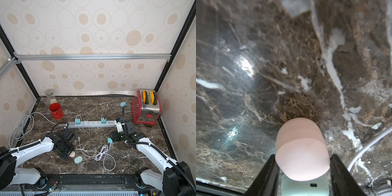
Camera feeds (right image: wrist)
Vertical direction from the tool axis to the pink earbud case seen at (301, 149) in wrist view = up
